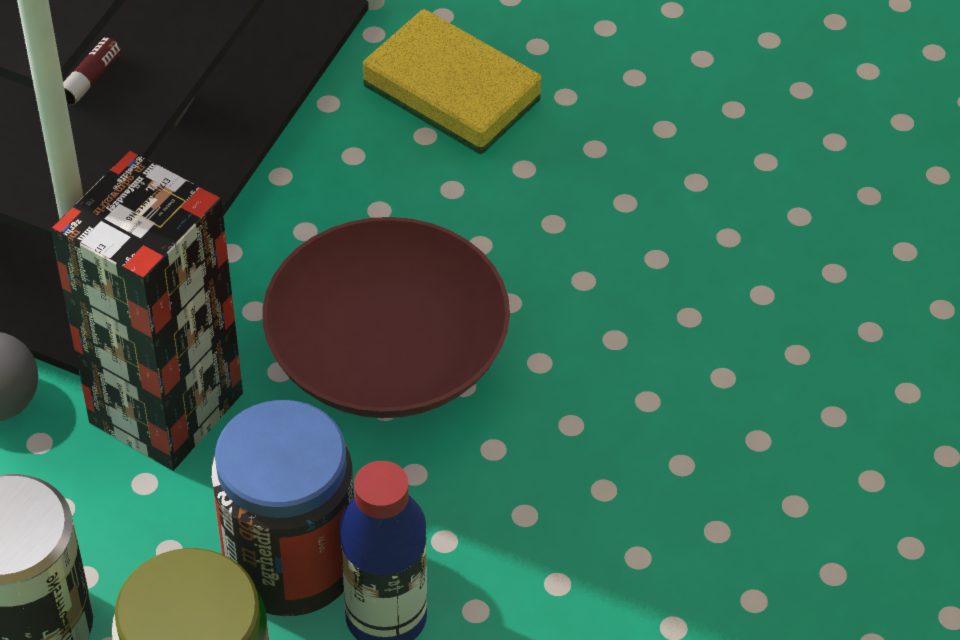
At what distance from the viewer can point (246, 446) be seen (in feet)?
4.51

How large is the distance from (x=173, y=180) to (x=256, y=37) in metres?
0.35

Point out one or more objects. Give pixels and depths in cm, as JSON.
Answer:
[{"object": "battery", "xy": [90, 69], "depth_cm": 150.6}, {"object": "sponge", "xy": [452, 81], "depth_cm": 168.5}]

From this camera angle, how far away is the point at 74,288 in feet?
4.64

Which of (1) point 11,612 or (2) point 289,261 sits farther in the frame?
(2) point 289,261

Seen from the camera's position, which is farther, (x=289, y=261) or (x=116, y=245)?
(x=289, y=261)

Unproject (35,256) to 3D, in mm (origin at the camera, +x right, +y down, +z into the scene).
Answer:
(-295, -42, 1605)

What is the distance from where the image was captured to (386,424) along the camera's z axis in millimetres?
1534

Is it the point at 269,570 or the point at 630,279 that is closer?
the point at 269,570

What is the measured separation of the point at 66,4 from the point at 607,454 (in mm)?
437

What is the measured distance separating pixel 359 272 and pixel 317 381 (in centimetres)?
9.1

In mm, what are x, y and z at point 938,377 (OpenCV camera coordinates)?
(296, 37, 1562)

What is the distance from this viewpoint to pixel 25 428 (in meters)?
1.53

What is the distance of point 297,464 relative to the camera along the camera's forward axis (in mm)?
1368

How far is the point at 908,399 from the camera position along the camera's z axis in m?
1.55

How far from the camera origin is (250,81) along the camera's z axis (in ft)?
5.60

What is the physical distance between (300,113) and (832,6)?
40.0 cm

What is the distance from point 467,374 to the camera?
1.54 m
